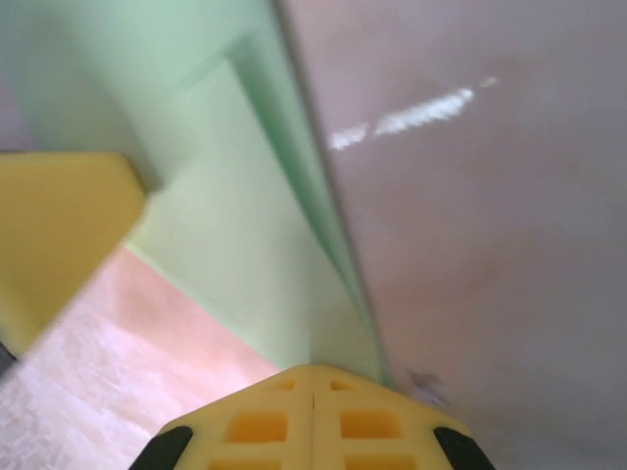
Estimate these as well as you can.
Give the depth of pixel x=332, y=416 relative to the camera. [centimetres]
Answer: 6.7 cm
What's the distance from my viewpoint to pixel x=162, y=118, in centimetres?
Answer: 8.4 cm
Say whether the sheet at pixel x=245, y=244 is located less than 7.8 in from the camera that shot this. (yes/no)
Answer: yes
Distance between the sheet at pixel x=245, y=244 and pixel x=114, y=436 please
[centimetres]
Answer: 14.9 cm
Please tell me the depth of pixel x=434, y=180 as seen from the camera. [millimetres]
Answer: 61 mm
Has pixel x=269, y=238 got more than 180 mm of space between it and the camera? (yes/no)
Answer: no
